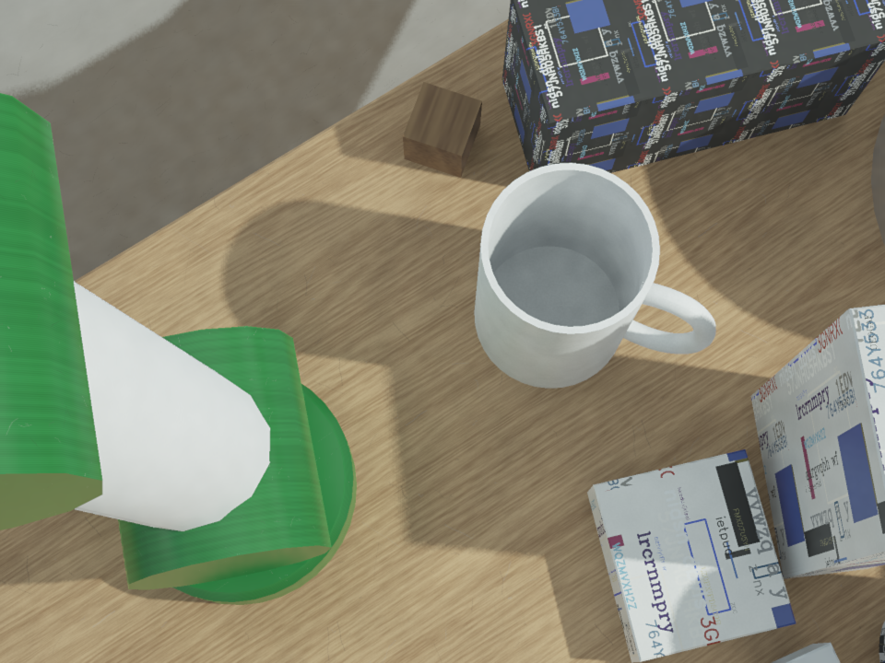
**How far is the mug @ (573, 277) to pixel (104, 396)? Use a full sentence.**
The actual distance between the mug @ (573, 277) and pixel (104, 396) is close to 14.0 inches.

**As seen in the photo, which lies farther from the camera: pixel (506, 7) or the cube @ (442, 129)? Use a full sentence.**
Out of pixel (506, 7) and the cube @ (442, 129), the one further from the camera is pixel (506, 7).

**At what distance from the camera does the mug @ (573, 277) appear? Use a full sentence.**
In camera coordinates, the mug @ (573, 277) has a depth of 27.2 inches.

